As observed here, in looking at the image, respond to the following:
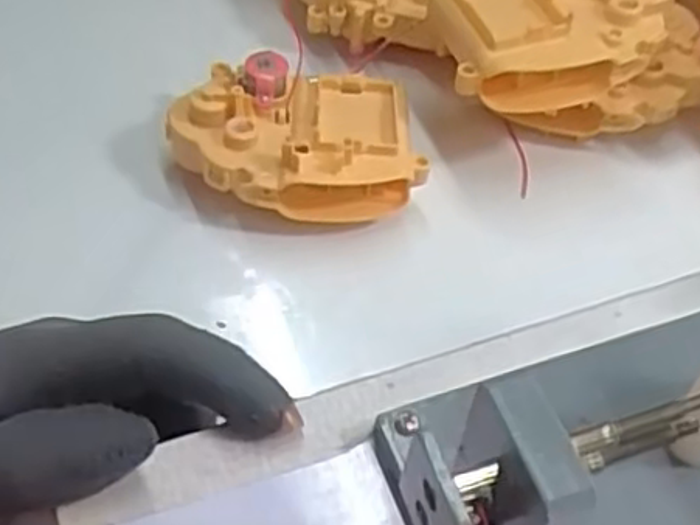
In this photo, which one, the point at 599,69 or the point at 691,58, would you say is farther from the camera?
the point at 691,58

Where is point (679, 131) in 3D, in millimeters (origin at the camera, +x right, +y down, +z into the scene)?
(148, -59, 423)

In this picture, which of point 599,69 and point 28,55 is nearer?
point 599,69

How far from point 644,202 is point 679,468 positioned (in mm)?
192

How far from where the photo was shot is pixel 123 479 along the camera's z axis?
0.242m

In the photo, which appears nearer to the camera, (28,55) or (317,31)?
(317,31)

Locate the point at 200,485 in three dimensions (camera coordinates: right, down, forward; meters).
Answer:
(-0.039, 0.058, 0.243)

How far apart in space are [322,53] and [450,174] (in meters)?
0.089

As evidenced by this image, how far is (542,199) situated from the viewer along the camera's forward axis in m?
0.409

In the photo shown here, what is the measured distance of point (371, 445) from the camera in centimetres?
25.1

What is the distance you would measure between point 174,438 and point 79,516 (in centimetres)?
3.1

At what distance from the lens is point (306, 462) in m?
0.248

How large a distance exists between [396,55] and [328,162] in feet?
0.312

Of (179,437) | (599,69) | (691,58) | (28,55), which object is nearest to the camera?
(179,437)

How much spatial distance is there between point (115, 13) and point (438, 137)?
22.1cm

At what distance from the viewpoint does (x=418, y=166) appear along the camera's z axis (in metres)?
0.372

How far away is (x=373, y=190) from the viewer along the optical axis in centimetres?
36.8

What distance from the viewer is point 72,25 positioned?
20.85 inches

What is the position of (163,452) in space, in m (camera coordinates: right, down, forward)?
(-0.050, 0.051, 0.249)

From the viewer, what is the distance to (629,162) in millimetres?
420

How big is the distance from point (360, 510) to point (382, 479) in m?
0.011

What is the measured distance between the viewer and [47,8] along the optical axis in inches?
20.46

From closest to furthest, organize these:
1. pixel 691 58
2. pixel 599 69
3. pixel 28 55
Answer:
pixel 599 69 < pixel 691 58 < pixel 28 55
